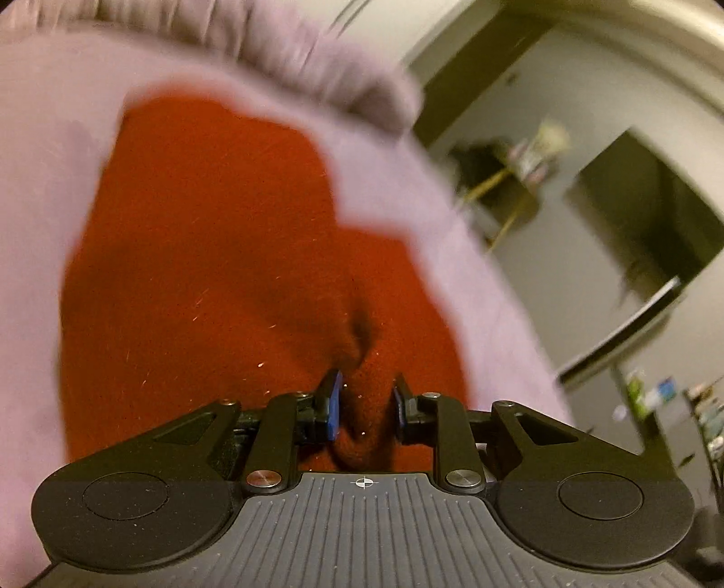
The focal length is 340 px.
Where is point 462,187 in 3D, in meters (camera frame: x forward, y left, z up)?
(2.105, -0.668, 0.749)

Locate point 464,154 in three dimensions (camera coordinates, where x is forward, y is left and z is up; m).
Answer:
(2.126, -0.712, 1.010)

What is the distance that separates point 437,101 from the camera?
303.8cm

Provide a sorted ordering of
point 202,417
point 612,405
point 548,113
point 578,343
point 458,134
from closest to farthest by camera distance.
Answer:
point 202,417
point 612,405
point 578,343
point 548,113
point 458,134

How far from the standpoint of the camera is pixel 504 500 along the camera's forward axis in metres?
0.052

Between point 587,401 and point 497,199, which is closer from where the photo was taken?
point 587,401

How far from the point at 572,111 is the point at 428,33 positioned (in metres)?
1.198

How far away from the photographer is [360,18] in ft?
4.566

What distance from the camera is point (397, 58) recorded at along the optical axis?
1.631m

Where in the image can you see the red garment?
(217, 253)

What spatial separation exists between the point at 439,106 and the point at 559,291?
233.6cm

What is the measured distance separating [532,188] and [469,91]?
156.2 cm

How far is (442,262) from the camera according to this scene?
0.482 metres

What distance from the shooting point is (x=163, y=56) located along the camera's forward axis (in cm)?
38.9

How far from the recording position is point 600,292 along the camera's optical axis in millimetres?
1557

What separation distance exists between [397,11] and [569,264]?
1.788m

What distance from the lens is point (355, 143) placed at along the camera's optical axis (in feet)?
1.988

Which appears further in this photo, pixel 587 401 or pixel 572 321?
pixel 572 321
